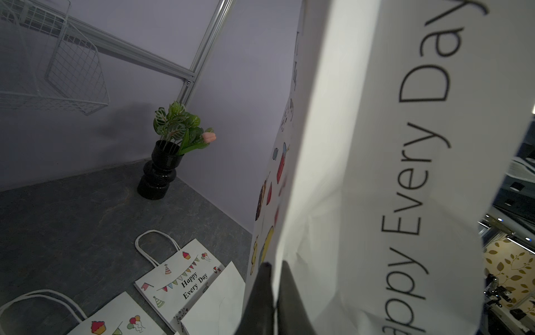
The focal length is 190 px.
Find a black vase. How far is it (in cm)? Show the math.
Pixel: (158, 169)
Opposite edges: (150, 199), (169, 142)
Size in the image = sqrt((169 - 150)^2 + (199 - 142)^2) = 60 px
True size: about 19.7 cm
Depth = focal length * true size / size in the image = 190 * 19.7 / 60 = 62.4 cm
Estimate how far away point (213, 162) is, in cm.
82.5
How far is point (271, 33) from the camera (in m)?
0.72
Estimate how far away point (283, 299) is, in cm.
6.9
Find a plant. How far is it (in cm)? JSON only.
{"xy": [177, 124], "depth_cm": 61.7}
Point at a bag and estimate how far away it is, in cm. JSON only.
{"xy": [175, 284], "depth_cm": 47.6}
